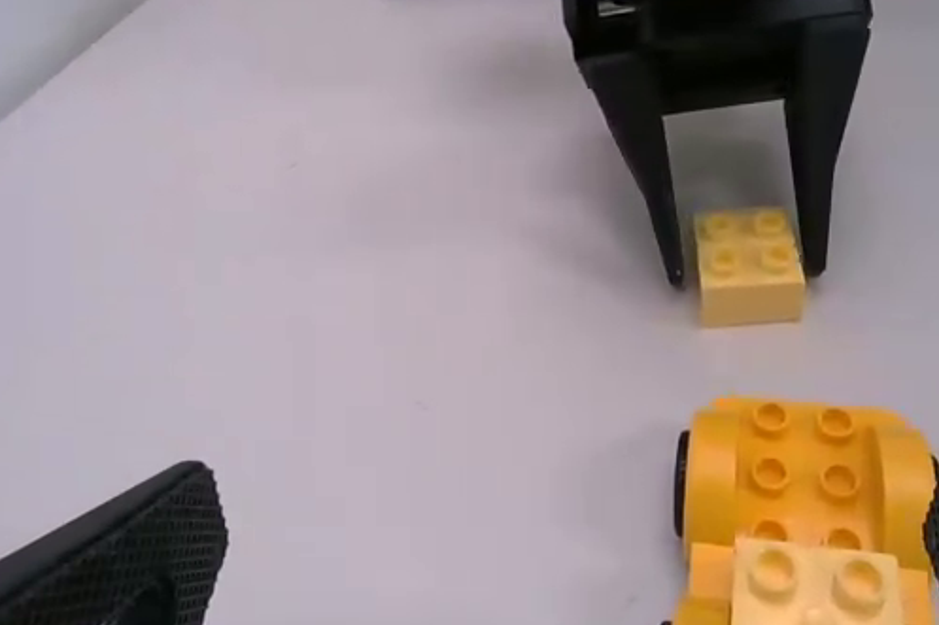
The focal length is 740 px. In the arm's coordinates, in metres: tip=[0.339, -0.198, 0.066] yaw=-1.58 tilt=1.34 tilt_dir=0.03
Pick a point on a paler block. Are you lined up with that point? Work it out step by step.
Paler block: at (819, 607)
Where the gripper would land if it went straight down: below the image
Gap right in the image ≈ 0.035 m
Gap up in the image ≈ 0.010 m
Image right, in the arm's axes = (cos(yaw), sin(yaw)) = (cos(-1.58), sin(-1.58)) = (-0.009, -1.000)
Image up, in the arm's axes = (-sin(yaw), cos(yaw)) = (1.000, -0.009)
Move = gap right × image right + gap up × image up = 0.035 × (-0.009, -1.000) + 0.010 × (1.000, -0.009) = (0.010, -0.035) m
New position = tip + move = (0.339, -0.198) + (0.010, -0.035) = (0.349, -0.233) m
Distance to move = √(0.010² + (-0.035)²) = 0.036 m
Lined up (within 0.02 m)? 0.036 ≥ 0.02, so no
